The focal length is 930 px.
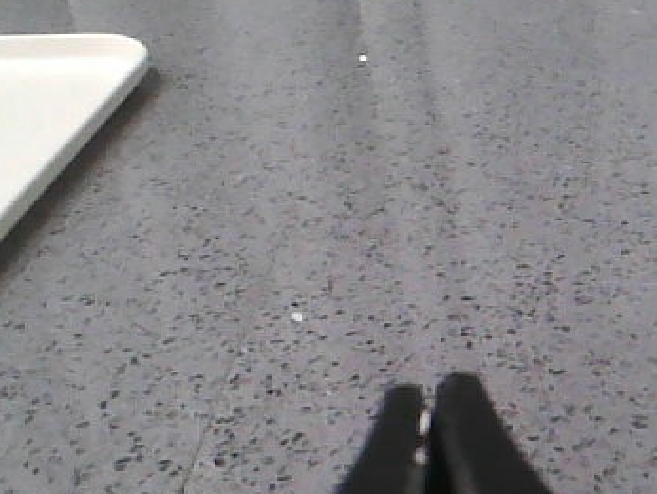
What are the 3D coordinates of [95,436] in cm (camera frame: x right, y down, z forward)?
(-5.4, 4.4, 23.0)

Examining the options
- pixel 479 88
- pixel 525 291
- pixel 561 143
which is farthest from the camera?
pixel 479 88

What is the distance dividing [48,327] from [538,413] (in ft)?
0.45

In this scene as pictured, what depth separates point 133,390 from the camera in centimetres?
24.3

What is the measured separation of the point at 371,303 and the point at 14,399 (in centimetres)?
9.4

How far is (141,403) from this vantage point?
0.24m

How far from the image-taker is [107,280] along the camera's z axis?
0.29m

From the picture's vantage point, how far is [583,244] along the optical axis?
0.28 meters

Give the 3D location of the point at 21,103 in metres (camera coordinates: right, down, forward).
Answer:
(-0.128, -0.061, 0.410)

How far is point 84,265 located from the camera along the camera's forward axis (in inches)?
11.71

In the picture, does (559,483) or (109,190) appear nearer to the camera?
(559,483)

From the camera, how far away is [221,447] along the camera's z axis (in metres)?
0.22

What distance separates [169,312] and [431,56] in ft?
0.69

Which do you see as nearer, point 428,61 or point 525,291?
point 525,291

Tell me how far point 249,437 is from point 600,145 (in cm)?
18.0

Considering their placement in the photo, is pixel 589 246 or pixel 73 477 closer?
pixel 73 477

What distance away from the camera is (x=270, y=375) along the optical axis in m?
0.24

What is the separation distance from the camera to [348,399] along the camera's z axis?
0.756 ft

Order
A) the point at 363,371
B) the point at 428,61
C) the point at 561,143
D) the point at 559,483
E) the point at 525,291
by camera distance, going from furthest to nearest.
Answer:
1. the point at 428,61
2. the point at 561,143
3. the point at 525,291
4. the point at 363,371
5. the point at 559,483

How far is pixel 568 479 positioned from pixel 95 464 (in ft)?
0.35

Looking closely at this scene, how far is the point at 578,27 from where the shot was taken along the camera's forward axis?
1.455ft

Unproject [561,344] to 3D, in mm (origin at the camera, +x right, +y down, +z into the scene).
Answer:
(60, 25, 239)

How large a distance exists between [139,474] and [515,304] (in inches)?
4.18
